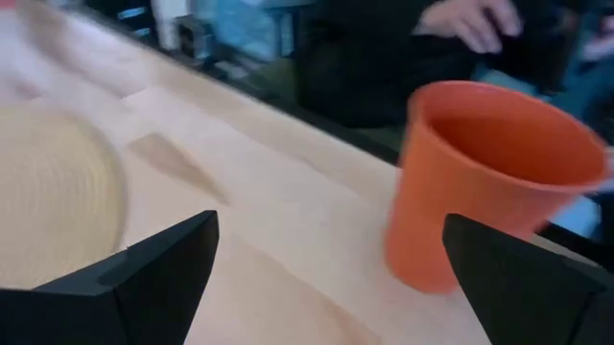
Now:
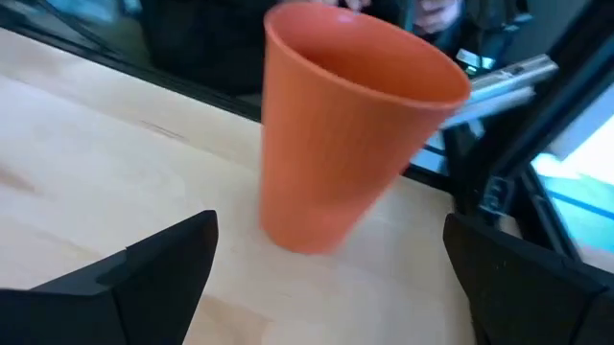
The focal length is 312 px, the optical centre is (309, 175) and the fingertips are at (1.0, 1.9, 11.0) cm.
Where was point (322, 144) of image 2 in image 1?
[447, 204]
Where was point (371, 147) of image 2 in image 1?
[491, 213]
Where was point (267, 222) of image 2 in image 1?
[389, 259]
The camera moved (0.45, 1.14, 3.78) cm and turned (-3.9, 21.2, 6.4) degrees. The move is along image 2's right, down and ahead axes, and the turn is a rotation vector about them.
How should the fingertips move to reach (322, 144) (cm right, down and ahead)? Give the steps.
Same point in image 1: (447, 204)
Lens distortion: small
Without the rotation = (447, 204) rotated by (3.9, -21.2, -6.4) degrees = (324, 173)
Parallax in y = 173 − 144 = 29 px
Pixels from centre = 173 − 175 = -2 px
Depth = (focal length × move down − pixels from centre × move ahead) ÷ parallax = (312 × 1.14 − (-2) × 3.78) ÷ 29 = (355.68 − (-7.56)) ÷ 29 = 363.24 ÷ 29 = 12.5 cm
Right of the camera = (x − centre x) × depth ÷ focal length = (322 − 309) × 12.5 ÷ 312 = 0.5 cm
Down from the camera = (y − centre y) × depth ÷ focal length = (144 − 175) × 12.5 ÷ 312 = -1.2 cm
Offset = (right, down, depth) − fingertips = (0.5, -1.2, 12.5) − (1.0, 1.9, 11.0) = (-0.5, -3.1, 1.5) cm
Between the fingers? no
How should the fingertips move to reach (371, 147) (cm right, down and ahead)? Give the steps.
Same point in image 1: (491, 213)
Lens distortion: small
Without the rotation = (491, 213) rotated by (3.9, -21.2, -6.4) degrees = (360, 176)
Parallax in y = 176 − 147 = 29 px
Pixels from centre = 176 − 175 = 1 px
Depth = (focal length × move down − pixels from centre × move ahead) ÷ parallax = (312 × 1.14 − 1 × 3.78) ÷ 29 = (355.68 − 3.78) ÷ 29 = 351.9 ÷ 29 = 12.1 cm
Right of the camera = (x − centre x) × depth ÷ focal length = (371 − 309) × 12.1 ÷ 312 = 2.4 cm
Down from the camera = (y − centre y) × depth ÷ focal length = (147 − 175) × 12.1 ÷ 312 = -1.1 cm
Offset = (right, down, depth) − fingertips = (2.4, -1.1, 12.1) − (1.0, 1.9, 11.0) = (1.4, -3.0, 1.1) cm
Between the fingers? no
